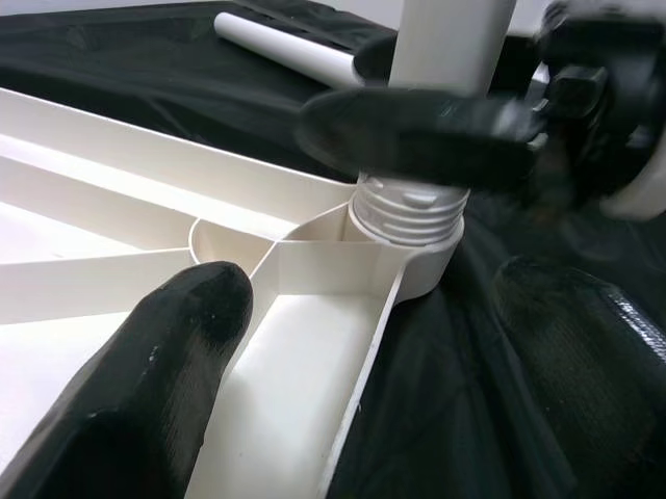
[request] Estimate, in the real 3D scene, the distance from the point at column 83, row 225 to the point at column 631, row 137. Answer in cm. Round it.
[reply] roughly 24 centimetres
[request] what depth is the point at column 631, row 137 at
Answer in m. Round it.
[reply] roughly 0.12 metres
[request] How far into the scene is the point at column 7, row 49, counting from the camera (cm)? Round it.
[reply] roughly 36 centimetres
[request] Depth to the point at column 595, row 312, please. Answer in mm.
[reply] roughly 69 millimetres
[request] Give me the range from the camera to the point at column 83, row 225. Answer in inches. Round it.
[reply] roughly 9 inches
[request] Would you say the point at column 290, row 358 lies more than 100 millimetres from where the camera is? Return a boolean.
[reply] true
